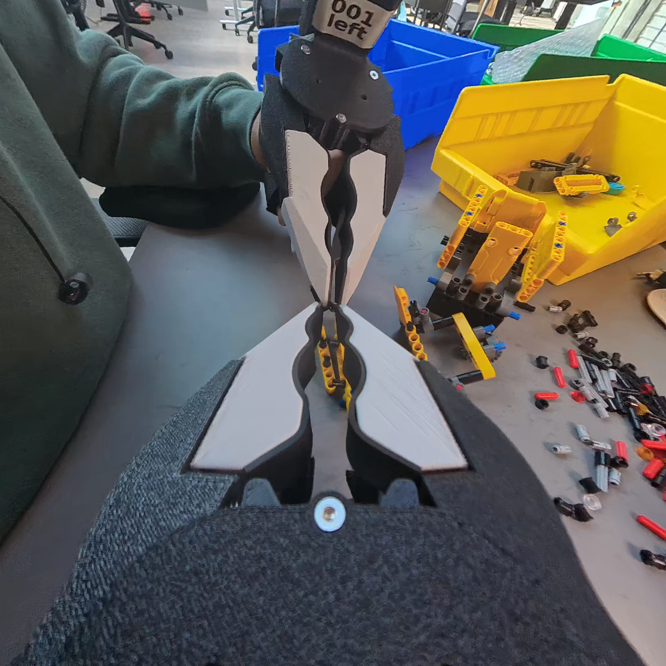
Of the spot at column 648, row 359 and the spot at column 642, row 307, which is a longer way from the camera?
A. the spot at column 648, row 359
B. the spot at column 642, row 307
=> B.
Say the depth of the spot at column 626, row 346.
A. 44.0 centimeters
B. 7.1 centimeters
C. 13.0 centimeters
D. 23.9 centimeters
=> D.
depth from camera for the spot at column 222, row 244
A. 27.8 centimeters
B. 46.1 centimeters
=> A.
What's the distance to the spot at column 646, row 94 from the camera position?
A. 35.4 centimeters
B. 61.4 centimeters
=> A.
